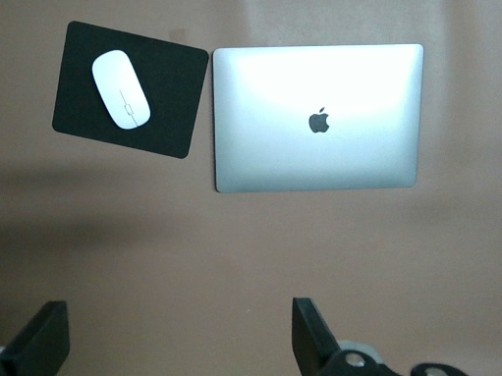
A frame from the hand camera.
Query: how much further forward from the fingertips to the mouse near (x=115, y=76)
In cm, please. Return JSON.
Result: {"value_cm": 38.0}
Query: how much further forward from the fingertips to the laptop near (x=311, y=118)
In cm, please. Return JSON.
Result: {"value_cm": 40.1}
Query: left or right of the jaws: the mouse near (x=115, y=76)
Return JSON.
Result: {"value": "left"}
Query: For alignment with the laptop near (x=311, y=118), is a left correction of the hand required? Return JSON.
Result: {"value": false}
